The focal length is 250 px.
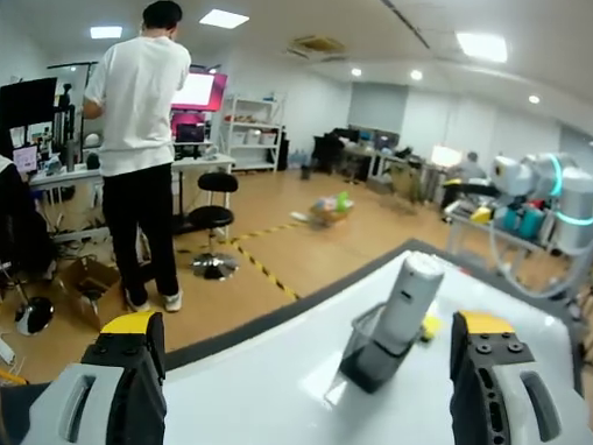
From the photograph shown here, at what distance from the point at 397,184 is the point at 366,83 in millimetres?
3257

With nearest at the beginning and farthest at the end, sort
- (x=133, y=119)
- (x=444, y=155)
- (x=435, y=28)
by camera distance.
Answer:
(x=133, y=119), (x=435, y=28), (x=444, y=155)

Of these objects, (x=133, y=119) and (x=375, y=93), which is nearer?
(x=133, y=119)

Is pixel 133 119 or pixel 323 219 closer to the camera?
pixel 133 119

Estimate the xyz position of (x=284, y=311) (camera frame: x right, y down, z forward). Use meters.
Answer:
(-0.022, 0.158, 0.419)

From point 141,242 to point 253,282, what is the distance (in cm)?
108.8

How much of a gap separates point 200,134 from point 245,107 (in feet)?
9.881

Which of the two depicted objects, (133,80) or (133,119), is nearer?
(133,80)

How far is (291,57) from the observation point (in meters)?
4.287

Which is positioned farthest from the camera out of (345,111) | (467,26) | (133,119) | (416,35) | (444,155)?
(345,111)

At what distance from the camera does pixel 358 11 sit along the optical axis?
203.4cm

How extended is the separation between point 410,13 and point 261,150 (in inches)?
149.66

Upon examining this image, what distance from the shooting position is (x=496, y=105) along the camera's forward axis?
9.829ft

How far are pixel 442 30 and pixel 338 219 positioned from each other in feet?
8.912

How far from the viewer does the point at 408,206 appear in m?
4.110

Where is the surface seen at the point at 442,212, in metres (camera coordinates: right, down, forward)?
(2.646, -0.154, 3.949)

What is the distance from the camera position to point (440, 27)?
1.812 m

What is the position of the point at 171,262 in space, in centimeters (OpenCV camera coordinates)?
(-68.6, 22.7, 122.6)

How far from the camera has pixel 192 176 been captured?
3160 millimetres

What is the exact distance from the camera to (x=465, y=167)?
10.230ft

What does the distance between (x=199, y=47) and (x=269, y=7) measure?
2.497 m

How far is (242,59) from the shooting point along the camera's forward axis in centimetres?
397.7

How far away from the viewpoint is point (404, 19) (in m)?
1.926
